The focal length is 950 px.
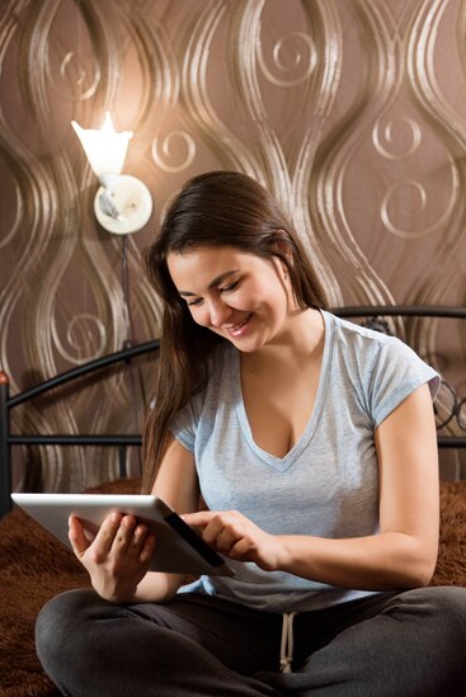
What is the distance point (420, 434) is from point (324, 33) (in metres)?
1.51

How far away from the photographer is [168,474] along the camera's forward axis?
1543mm

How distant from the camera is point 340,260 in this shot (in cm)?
253

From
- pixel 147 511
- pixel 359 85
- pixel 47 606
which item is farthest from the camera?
pixel 359 85

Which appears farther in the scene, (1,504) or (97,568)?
(1,504)

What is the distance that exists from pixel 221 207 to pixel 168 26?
144 centimetres

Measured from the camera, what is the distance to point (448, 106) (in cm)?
244

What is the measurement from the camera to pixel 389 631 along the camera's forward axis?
3.98ft

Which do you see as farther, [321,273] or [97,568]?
[321,273]

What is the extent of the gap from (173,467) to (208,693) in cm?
40

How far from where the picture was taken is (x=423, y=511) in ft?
4.36

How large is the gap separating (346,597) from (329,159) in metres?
1.43

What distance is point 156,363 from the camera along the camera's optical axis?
2674 mm

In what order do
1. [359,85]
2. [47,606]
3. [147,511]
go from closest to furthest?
[147,511] → [47,606] → [359,85]

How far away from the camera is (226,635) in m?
1.39

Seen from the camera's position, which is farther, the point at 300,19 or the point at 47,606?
the point at 300,19

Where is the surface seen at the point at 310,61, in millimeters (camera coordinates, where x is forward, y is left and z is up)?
(2548, -208, 770)

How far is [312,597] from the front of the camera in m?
1.40

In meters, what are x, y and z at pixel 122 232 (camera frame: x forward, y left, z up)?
(2.68, 0.31, 0.33)

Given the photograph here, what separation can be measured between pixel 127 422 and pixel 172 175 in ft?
2.33

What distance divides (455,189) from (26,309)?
1.28 m

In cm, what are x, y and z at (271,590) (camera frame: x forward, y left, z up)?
(142, -6, -36)

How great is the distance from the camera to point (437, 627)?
119 centimetres
